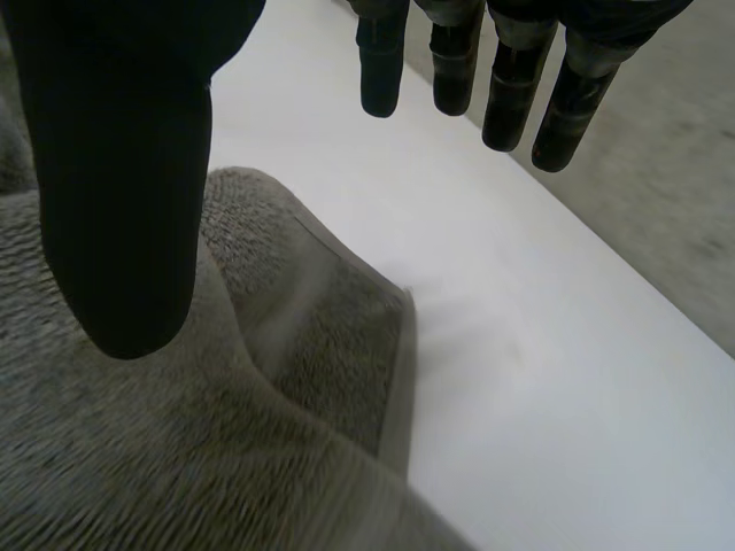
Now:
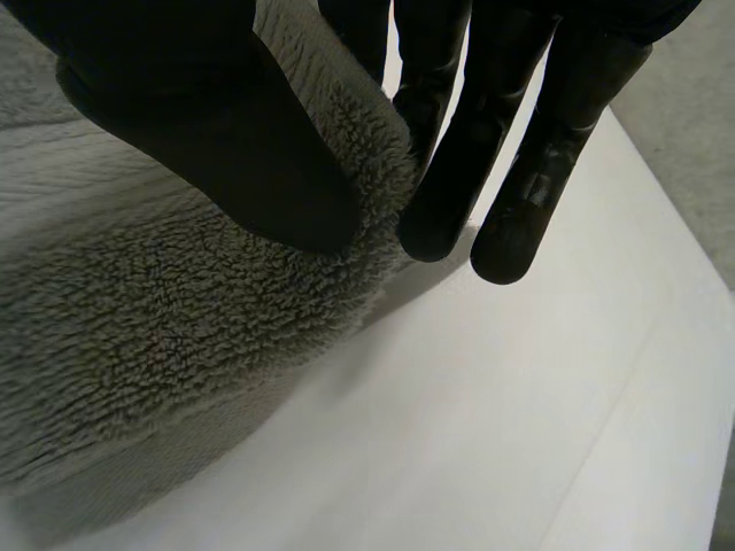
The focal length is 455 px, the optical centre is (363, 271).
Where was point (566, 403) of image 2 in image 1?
out of view
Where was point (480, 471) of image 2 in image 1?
out of view
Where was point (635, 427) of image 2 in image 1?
out of view
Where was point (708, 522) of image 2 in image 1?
out of view
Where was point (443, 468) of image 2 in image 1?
out of view
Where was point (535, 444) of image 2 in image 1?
out of view
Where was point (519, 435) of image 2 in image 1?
out of view
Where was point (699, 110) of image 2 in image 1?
out of view
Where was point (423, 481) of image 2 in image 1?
out of view
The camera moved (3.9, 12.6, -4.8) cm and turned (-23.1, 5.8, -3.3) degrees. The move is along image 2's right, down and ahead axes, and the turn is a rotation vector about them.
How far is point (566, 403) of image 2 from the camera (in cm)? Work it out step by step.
Same point in image 1: out of view, so can't triangulate
Depth ~ 29.7 cm
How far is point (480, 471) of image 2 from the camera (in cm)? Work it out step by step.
Same point in image 1: out of view, so can't triangulate
Depth ~ 23.6 cm
